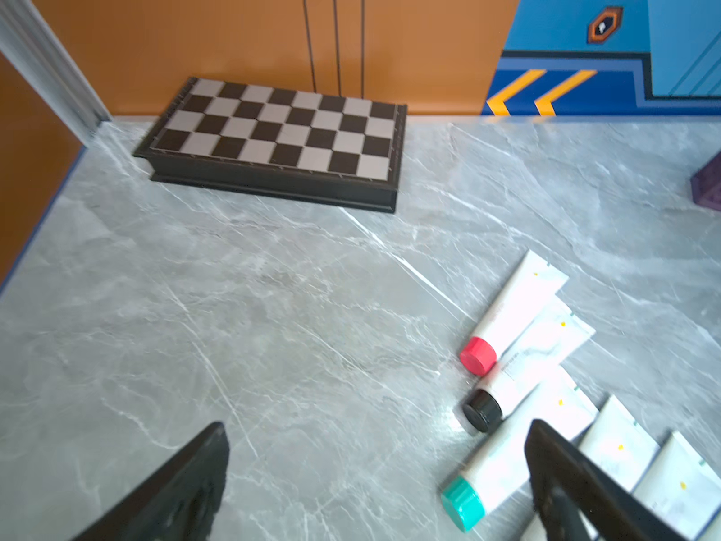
Between point 90,116 and point 568,23, the one that lies farther from the camera is point 90,116.
Measured point to point, point 77,482 and point 270,28 are 49.5 centimeters apart.
A straight line from point 110,41 to point 492,230 would be 56.2 centimeters long.
